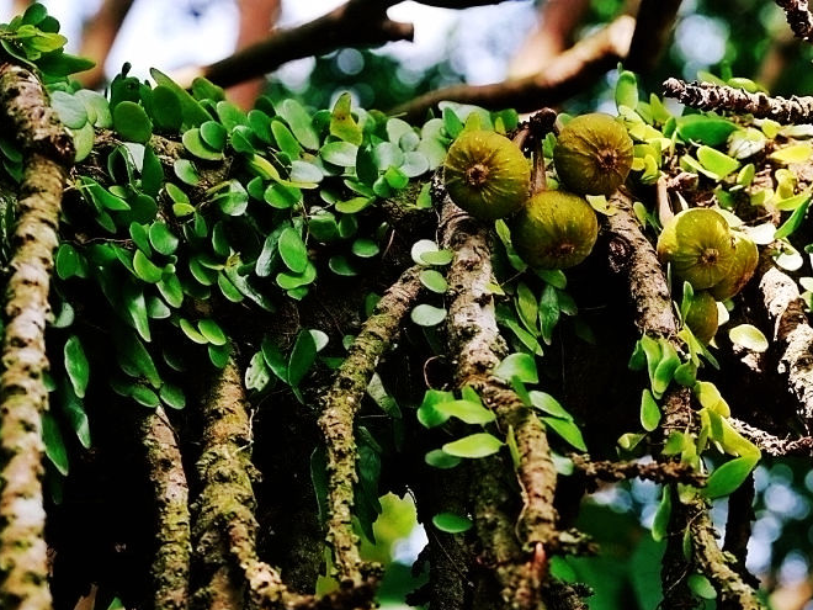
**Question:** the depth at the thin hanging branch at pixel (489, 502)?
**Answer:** It's about 0.634 m away.

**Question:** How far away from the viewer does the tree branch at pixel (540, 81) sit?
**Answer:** The camera is 1.206 m from the tree branch at pixel (540, 81).

